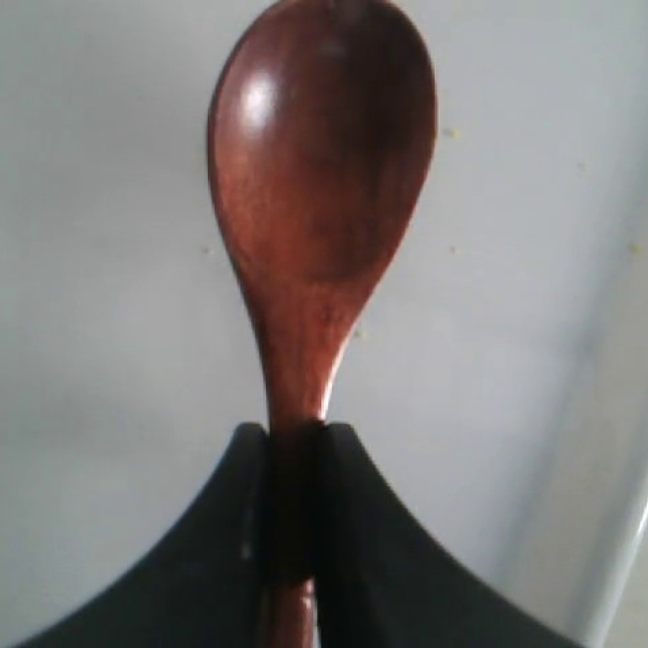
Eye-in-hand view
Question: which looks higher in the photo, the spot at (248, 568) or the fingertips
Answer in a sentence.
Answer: In the photo, the fingertips appear higher than the spot at (248, 568).

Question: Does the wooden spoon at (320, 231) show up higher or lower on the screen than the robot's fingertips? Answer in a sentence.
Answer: The wooden spoon at (320, 231) is higher in the shot.

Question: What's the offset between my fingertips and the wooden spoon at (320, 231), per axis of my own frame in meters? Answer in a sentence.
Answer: The move is 0.004 meters to the right, 0.045 meters up and 0.003 meters back.

